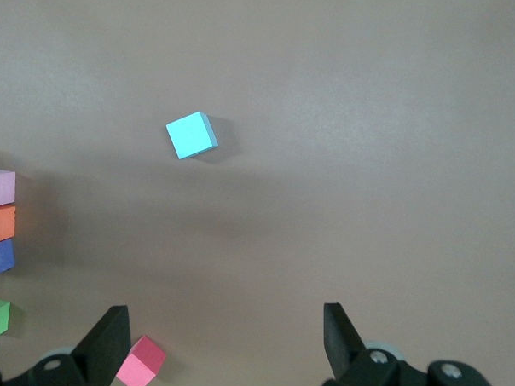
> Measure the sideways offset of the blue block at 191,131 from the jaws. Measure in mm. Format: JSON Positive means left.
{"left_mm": 77}
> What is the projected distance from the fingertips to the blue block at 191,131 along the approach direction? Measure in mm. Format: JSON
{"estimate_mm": 375}
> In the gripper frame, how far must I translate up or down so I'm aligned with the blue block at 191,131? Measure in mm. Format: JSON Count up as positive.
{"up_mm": 106}
